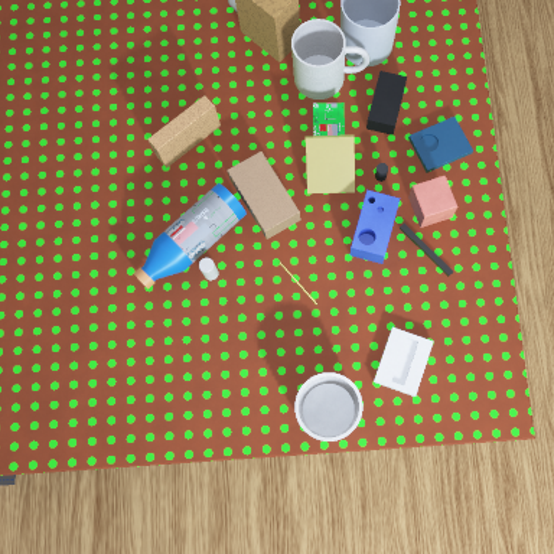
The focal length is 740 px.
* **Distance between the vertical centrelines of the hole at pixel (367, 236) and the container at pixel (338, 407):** 10 inches
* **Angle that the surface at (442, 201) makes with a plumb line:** 89°
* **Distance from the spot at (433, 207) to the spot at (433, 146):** 5 inches
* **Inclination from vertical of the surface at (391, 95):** 90°
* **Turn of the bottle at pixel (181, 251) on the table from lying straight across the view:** 44°
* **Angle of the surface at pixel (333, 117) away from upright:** 90°
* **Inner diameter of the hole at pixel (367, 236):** 1 inch
